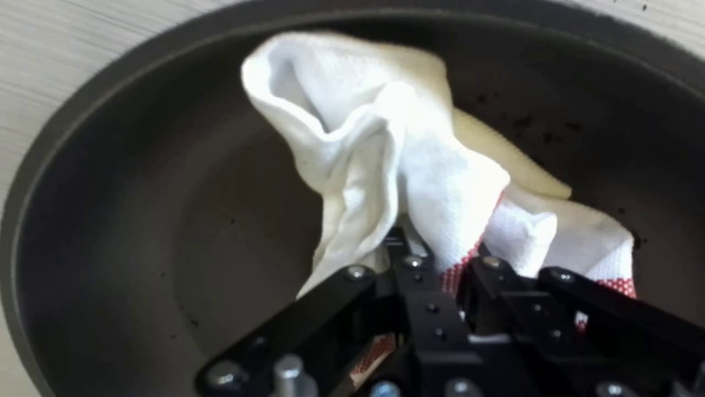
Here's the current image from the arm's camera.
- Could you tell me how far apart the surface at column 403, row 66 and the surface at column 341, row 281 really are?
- Around 7.9 cm
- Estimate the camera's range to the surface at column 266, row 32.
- Around 14.3 cm
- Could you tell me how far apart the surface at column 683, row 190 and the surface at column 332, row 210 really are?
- Around 13.6 cm
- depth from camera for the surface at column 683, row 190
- Around 15.6 cm
